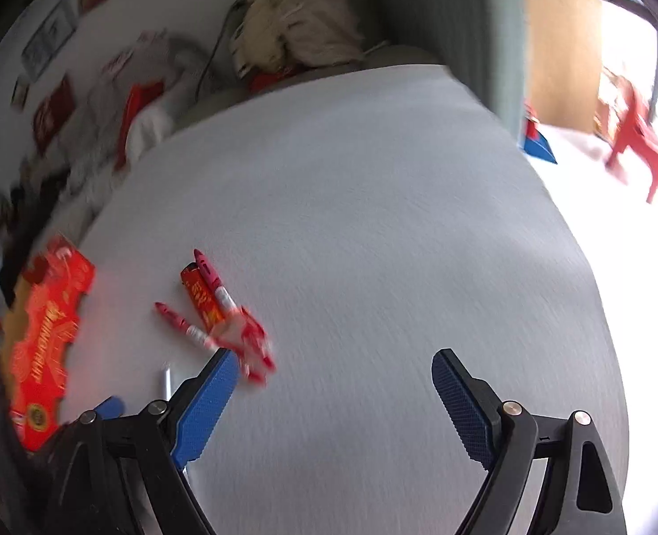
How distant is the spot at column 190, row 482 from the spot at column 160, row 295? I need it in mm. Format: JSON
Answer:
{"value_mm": 175}
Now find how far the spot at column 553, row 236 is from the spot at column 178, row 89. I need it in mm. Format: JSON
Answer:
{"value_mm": 1404}
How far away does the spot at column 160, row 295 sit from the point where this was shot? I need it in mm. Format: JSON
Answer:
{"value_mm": 233}
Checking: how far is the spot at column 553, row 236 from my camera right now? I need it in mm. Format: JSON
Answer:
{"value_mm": 160}
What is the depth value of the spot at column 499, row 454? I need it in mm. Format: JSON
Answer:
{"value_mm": 49}
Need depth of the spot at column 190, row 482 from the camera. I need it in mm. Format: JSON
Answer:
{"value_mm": 127}
